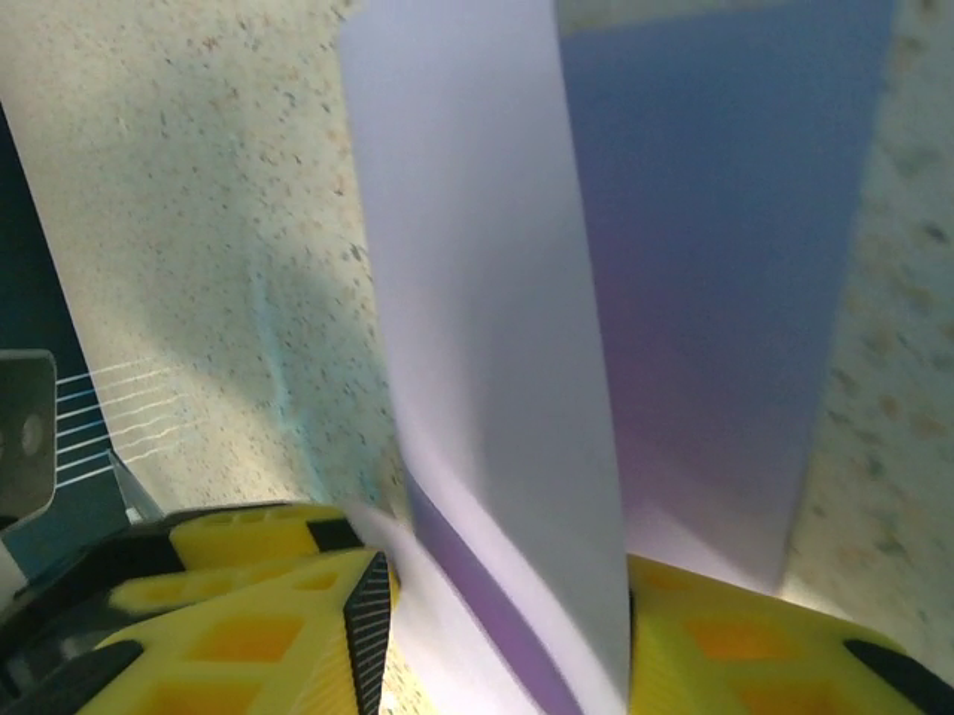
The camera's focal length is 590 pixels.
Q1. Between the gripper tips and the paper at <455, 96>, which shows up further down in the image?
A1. the gripper tips

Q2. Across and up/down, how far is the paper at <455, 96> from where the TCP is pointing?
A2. 0.006 m left, 0.069 m up

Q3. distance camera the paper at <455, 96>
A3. approx. 0.114 m

